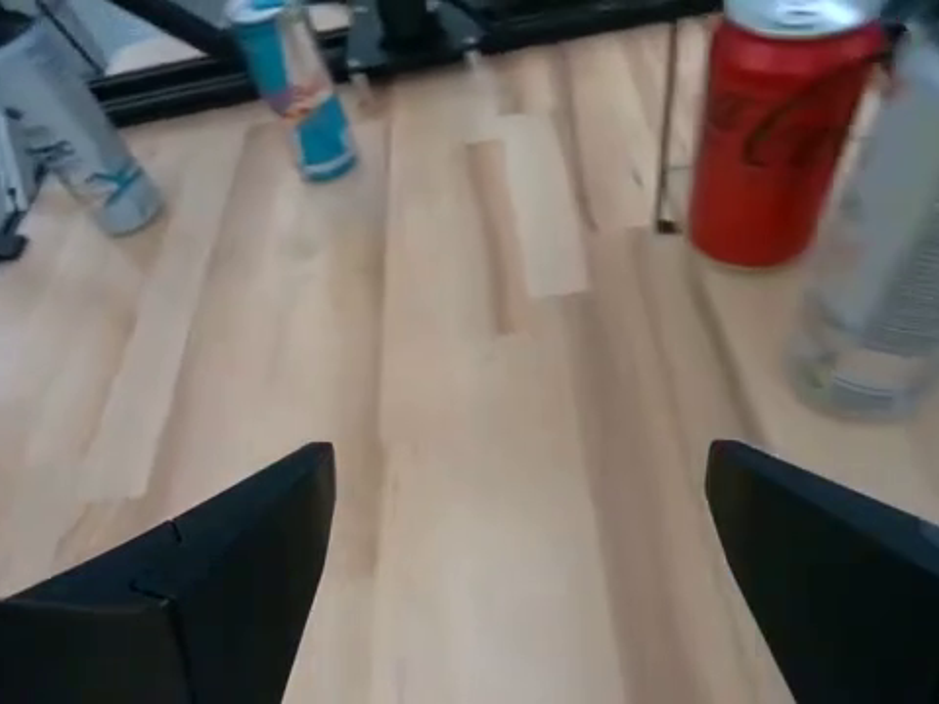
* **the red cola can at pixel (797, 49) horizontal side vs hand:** right
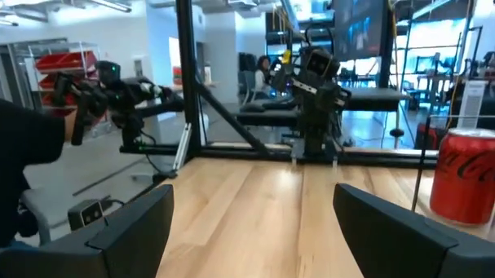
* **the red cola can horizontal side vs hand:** right
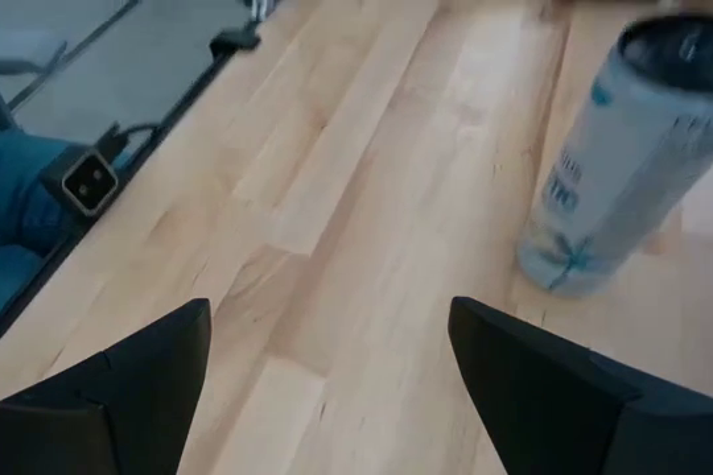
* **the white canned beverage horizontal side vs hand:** right
